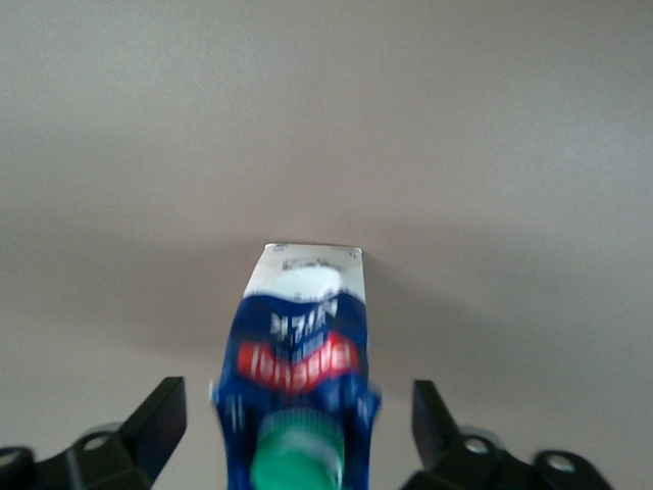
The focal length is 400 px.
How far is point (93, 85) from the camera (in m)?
0.276
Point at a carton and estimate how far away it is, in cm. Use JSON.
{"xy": [305, 337], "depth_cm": 16.6}
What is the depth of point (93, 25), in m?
0.266
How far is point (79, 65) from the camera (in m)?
0.273
